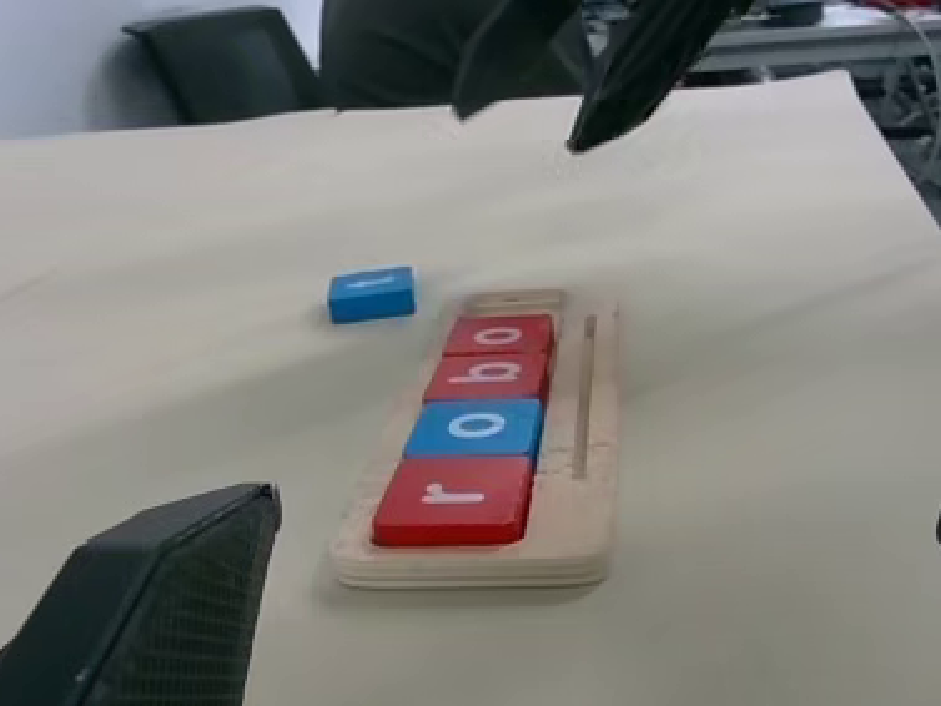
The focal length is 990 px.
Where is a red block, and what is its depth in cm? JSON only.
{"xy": [445, 502], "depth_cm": 23.2}
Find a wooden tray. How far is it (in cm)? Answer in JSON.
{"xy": [567, 547], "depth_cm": 22.4}
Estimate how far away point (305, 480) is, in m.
0.28
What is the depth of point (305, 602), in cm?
23.1
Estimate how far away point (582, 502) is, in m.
0.24
